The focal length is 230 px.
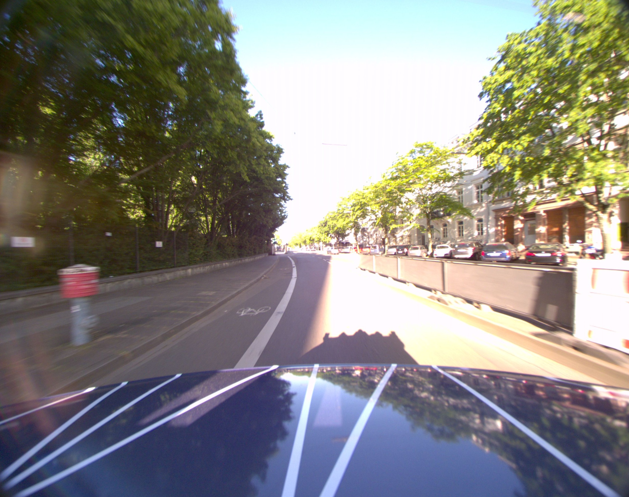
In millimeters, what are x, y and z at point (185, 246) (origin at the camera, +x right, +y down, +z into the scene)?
(-7812, -124, 13932)

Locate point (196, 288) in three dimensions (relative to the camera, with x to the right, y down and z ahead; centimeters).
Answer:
(-490, 166, 960)

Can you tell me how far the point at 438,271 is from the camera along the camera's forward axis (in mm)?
5895

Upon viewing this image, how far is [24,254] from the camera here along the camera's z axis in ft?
19.7

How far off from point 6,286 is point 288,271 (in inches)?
501

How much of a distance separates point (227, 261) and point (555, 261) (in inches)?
847

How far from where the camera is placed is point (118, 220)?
384 inches

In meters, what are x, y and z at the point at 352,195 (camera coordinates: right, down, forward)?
(5.50, -7.67, 33.66)

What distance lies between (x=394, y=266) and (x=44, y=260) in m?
11.2

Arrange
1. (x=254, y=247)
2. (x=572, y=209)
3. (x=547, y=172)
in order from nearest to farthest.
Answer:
1. (x=547, y=172)
2. (x=572, y=209)
3. (x=254, y=247)

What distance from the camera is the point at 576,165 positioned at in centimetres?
1124

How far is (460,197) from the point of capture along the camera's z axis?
2811 cm

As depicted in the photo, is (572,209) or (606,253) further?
(572,209)

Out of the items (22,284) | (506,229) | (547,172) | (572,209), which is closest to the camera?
(22,284)

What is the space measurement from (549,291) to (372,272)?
7.76 meters

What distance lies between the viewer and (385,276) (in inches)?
370

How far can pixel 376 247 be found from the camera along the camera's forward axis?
38761 mm

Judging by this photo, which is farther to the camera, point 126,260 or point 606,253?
point 606,253

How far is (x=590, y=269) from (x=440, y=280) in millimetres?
12922

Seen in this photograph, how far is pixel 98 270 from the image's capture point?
8.06 metres

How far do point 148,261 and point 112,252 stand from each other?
2.78 m

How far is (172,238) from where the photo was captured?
12849mm

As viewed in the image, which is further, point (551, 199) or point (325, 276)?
point (551, 199)
